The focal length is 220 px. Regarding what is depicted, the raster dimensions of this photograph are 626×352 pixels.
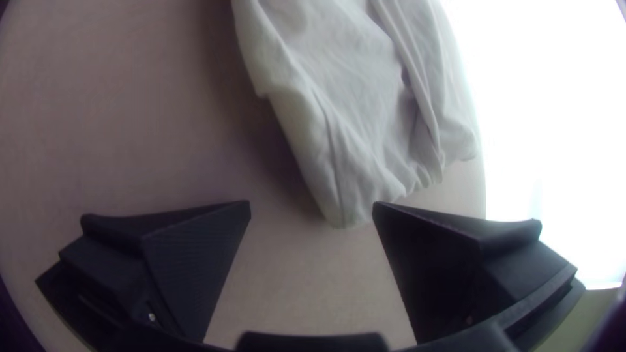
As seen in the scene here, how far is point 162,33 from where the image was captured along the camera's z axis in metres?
0.09

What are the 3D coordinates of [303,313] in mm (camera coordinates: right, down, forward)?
(-8, 123, 135)

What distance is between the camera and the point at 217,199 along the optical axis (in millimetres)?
109

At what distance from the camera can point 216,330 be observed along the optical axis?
99 mm

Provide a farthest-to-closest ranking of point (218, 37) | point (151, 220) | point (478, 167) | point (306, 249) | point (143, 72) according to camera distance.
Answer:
point (478, 167), point (306, 249), point (218, 37), point (143, 72), point (151, 220)

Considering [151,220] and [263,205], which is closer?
[151,220]

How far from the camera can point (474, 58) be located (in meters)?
0.39

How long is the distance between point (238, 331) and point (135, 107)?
151mm

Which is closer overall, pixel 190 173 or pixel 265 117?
pixel 190 173

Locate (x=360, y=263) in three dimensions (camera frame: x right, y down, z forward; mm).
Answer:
(39, 95, 167)

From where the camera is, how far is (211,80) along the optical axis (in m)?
0.11

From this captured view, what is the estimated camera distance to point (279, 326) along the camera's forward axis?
12.4cm

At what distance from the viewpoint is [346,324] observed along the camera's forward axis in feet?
0.52

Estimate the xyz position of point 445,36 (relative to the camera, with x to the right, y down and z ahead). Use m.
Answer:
(0.219, -0.189, 0.292)

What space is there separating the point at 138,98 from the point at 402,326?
0.37m

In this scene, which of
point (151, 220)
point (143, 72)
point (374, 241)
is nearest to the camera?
point (151, 220)

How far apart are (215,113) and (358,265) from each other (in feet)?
0.52

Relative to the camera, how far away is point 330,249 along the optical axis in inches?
5.91

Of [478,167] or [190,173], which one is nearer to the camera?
[190,173]

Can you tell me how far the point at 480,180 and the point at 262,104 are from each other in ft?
1.53

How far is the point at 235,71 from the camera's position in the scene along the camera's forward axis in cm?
11.6

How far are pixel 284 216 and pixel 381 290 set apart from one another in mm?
143

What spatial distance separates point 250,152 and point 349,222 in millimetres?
69
